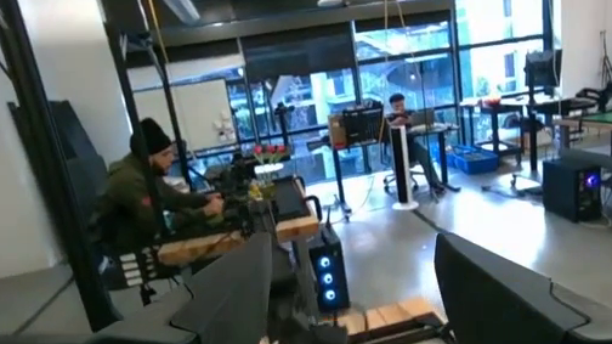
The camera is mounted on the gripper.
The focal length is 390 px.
Query: Find the distance between point (383, 27) and point (275, 261).
Options: 6.3 meters | 4.1 meters | 9.7 meters
Result: 4.1 meters
Query: Let me know the depth of point (45, 275).
Options: 3.5 meters | 13.7 meters | 6.9 meters
Result: 3.5 meters
Query: Does point (5, 127) sit beyond the 1.9 meters mark from the camera?
Options: Yes | No
Result: Yes
Query: Determine the distance from point (5, 127) to point (45, 275).
Options: 1.3 meters | 0.7 meters
Result: 1.3 meters
Query: At what distance from the camera does point (383, 27) appear?
Options: 8.1 meters | 4.3 meters | 15.2 meters | 2.3 meters
Result: 4.3 meters
Query: Which one is more distant from the lens: point (462, 214) or point (275, 261)?
Options: point (462, 214) | point (275, 261)
Result: point (462, 214)
Query: What distance is point (468, 147) from the camera at?
Options: 4.6 meters | 44.7 meters | 21.0 meters | 9.8 meters
Result: 4.6 meters
Query: distance from camera to point (18, 327)?
Options: 2.6 meters | 1.3 meters
Result: 2.6 meters
